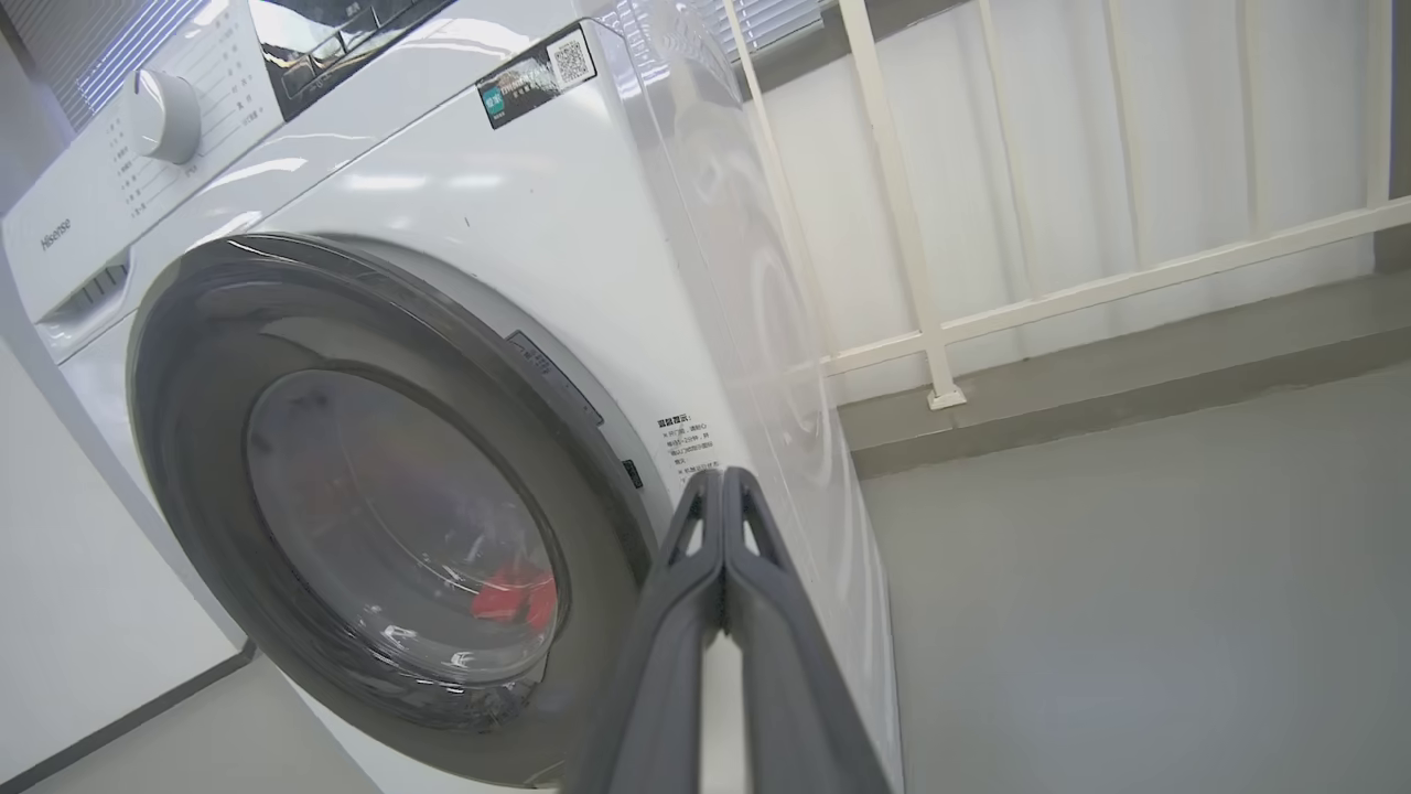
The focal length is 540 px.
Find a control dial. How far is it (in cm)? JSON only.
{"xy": [164, 115], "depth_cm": 30.9}
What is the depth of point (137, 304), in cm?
38.9
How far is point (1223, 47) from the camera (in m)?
0.83
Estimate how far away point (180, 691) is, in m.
1.35
